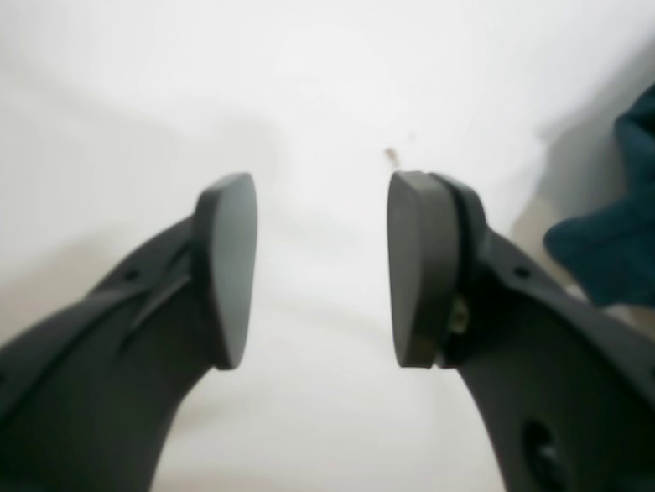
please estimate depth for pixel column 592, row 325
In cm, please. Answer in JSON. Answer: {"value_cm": 6.6}
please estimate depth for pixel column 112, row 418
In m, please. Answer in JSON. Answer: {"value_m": 0.072}
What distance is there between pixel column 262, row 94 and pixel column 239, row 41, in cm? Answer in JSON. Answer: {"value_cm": 2.2}
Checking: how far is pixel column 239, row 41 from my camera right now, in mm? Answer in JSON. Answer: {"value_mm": 181}
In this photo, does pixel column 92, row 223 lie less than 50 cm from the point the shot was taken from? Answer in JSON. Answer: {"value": true}
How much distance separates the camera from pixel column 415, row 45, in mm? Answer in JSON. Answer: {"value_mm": 170}
